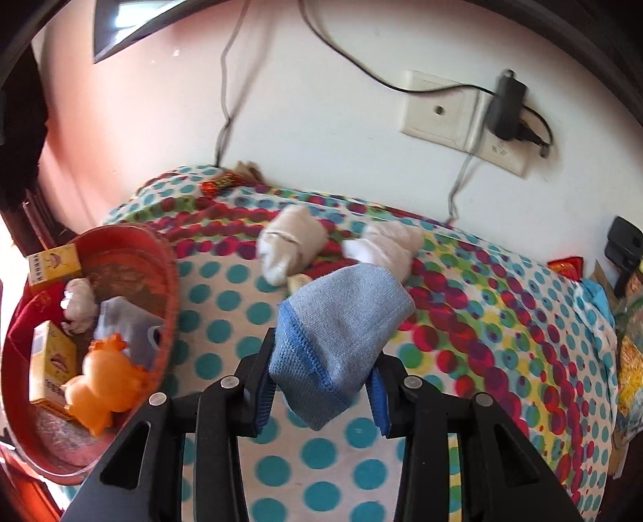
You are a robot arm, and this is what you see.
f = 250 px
Find the true width of the folded blue sock. Roughly is fine. Say it as you would aloud. Four centimetres.
